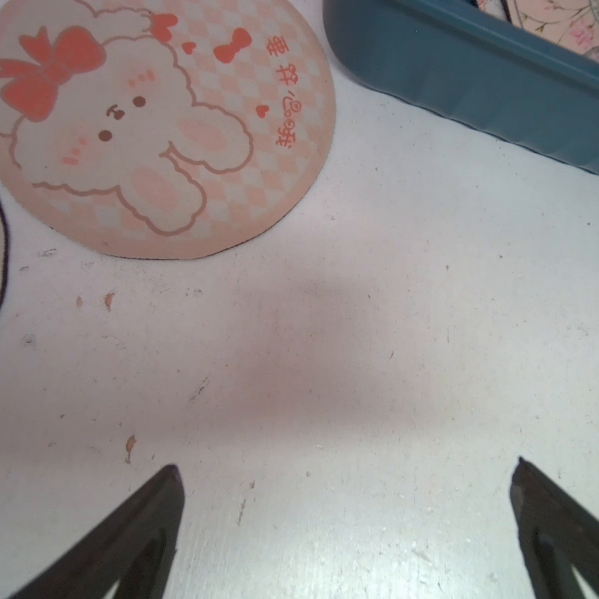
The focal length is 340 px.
Q1. How far in front of the end effector tip, along its axis, is the rabbit coaster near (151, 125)?
A1. About 133 millimetres.

Q2. Exercise: find the lateral displacement from the fingertips to the rabbit coaster.
A2. 100 millimetres left.

Q3. Figure out if the end effector must move up or down in its own image frame to point at the rabbit coaster.
A3. Up.

